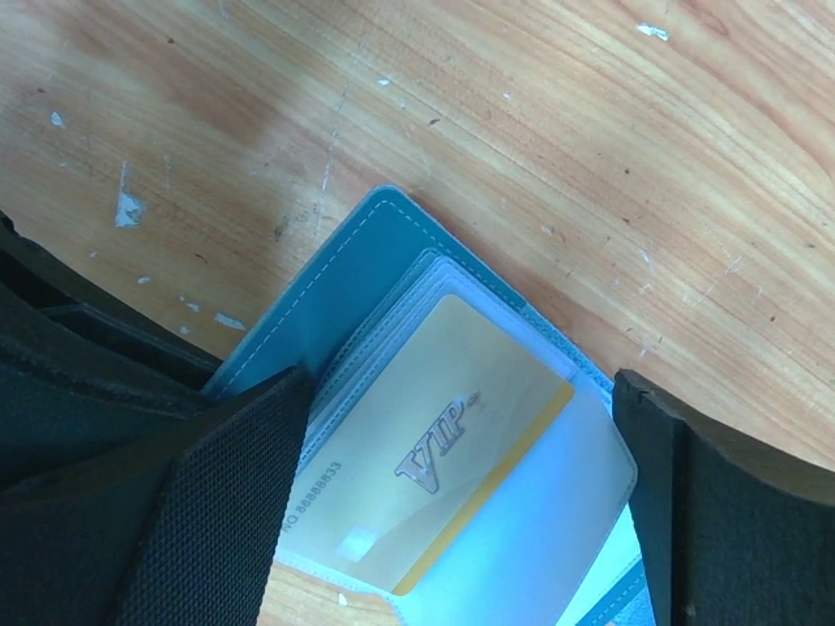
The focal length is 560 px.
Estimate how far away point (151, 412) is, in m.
0.115
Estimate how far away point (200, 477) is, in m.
0.091
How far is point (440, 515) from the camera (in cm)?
15.9
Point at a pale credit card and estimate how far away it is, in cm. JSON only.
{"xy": [449, 417], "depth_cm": 15.8}
